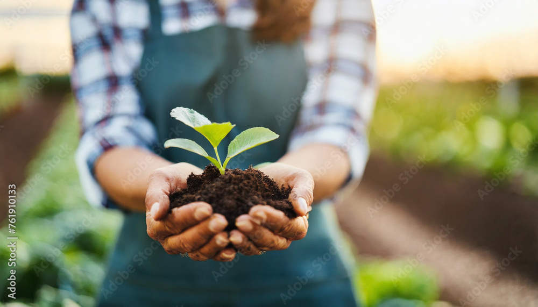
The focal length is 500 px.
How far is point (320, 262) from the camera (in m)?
0.757
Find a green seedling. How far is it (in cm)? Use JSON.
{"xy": [217, 136], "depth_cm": 54.7}
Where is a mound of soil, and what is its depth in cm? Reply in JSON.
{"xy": [233, 193], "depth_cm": 50.2}
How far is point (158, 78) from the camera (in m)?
0.743
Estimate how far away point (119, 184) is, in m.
0.626
